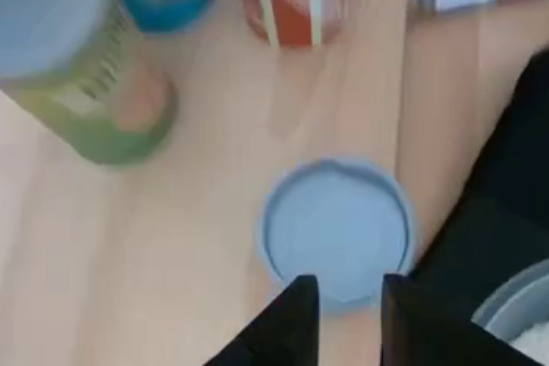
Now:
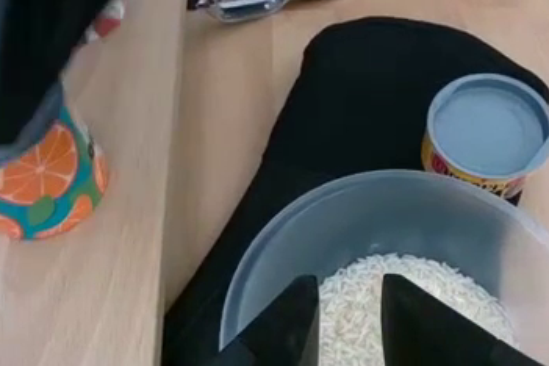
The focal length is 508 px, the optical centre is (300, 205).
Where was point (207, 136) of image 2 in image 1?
[408, 150]
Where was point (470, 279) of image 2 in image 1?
out of view
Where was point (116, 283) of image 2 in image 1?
[344, 318]
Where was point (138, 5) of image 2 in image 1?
[362, 8]
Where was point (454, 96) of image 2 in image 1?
out of view
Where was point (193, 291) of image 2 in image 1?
hidden
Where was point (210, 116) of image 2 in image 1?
[412, 126]
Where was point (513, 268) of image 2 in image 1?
out of view
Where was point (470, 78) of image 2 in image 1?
out of view
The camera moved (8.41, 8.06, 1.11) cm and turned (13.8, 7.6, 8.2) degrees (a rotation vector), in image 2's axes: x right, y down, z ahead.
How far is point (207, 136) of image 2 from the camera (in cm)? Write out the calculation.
In image 1: (408, 150)
Lens distortion: small
Corrected for the turn = (408, 150) rotated by (-13.8, -7.6, -8.2) degrees = (339, 263)
Shift in x = 339 - 207 = 132 px
Pixels from centre = 339 - 300 = 39 px
Depth = (focal length * move right - pixels from centre * move ahead) / shift = (508 * 8.41 - 39 * 1.11) / 132 = (4272.28 - 43.29) / 132 = 4228.99 / 132 = 32.0 cm
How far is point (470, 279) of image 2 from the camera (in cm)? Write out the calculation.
In image 1: out of view, so can't triangulate
Depth: about 24.9 cm
